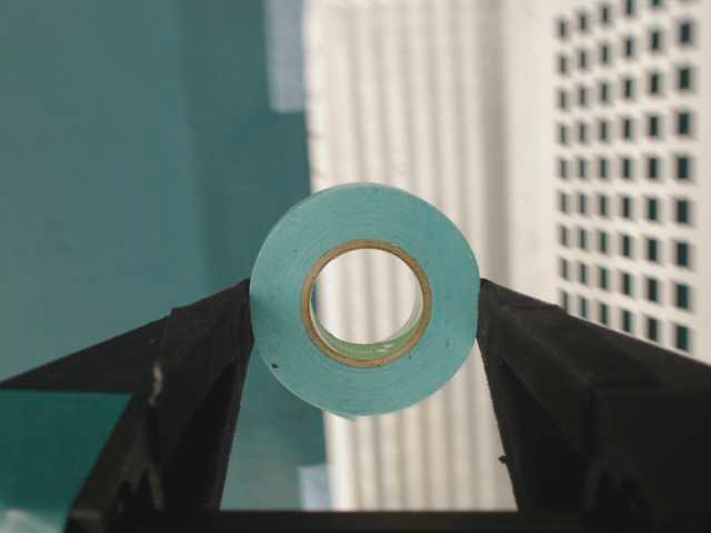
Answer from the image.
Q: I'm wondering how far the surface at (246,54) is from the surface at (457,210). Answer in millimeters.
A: 120
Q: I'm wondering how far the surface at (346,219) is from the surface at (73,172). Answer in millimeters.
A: 202
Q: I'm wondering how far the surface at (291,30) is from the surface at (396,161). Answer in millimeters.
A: 75
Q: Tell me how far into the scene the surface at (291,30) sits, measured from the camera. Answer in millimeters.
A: 321
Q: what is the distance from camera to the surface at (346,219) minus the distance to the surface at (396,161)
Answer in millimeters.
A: -181
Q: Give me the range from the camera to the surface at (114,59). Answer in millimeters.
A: 309
